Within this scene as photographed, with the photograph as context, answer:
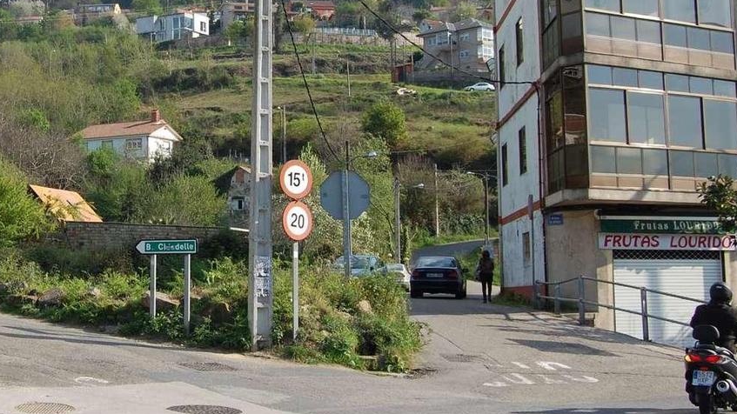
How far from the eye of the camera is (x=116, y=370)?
37.2 ft

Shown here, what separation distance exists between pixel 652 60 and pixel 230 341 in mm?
13512

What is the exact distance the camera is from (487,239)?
203ft

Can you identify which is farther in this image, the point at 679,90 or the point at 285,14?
the point at 679,90

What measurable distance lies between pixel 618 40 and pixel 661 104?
75.6 inches

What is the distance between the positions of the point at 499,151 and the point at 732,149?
9013mm

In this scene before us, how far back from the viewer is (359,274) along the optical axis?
52.6 feet

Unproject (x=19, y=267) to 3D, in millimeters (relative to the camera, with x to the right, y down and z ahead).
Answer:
(-8146, 1412, 20658)

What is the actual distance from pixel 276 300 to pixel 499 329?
20.5ft

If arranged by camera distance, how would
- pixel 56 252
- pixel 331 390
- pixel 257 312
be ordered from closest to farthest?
pixel 331 390 → pixel 257 312 → pixel 56 252

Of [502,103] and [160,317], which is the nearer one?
[160,317]

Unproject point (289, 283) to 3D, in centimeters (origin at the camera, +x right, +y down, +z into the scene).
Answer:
(-125, 122, 1402)

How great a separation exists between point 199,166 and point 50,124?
1193 cm

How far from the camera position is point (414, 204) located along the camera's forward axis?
72139mm

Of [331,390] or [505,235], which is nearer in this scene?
[331,390]

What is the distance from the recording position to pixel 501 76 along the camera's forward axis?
29.5 metres

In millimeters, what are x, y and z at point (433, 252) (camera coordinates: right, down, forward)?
(4702, 3292, 63855)

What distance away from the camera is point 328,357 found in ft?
42.6

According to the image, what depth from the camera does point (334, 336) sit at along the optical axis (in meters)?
13.1

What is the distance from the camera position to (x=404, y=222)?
68.0 metres

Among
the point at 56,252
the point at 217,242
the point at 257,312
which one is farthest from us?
the point at 217,242

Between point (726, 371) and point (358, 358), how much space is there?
17.5 feet

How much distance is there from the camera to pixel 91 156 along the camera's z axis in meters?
63.9
